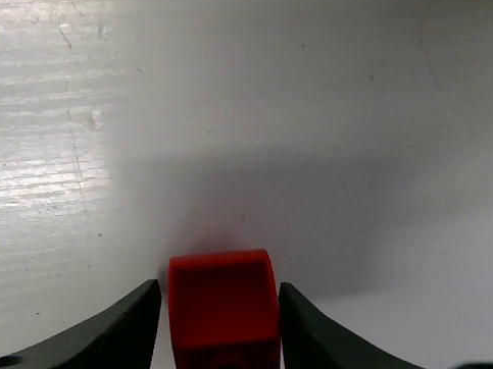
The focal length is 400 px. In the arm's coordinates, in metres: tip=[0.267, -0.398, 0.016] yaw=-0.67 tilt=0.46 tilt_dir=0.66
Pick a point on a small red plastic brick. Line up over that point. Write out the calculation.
Small red plastic brick: at (223, 346)
Going straight down, the gripper lands at: (217, 288)
Error right in the image ~ -0.001 m
Error up in the image ~ 0.003 m
Image right, in the arm's axes = (cos(yaw), sin(yaw)) = (cos(-0.67), sin(-0.67)) = (0.784, -0.621)
Image up, in the arm's axes = (-sin(yaw), cos(yaw)) = (0.621, 0.784)
Move = error right * image right + error up * image up = -0.001 * (0.784, -0.621) + 0.003 * (0.621, 0.784) = (0.001, 0.003) m
Target = tip + move = (0.267, -0.398) + (0.001, 0.003) = (0.268, -0.395) m
Length of the move = sqrt(0.001**2 + 0.003**2) = 0.003 m
Lined up before moving (within 0.02 m)? 0.003 < 0.02, so yes
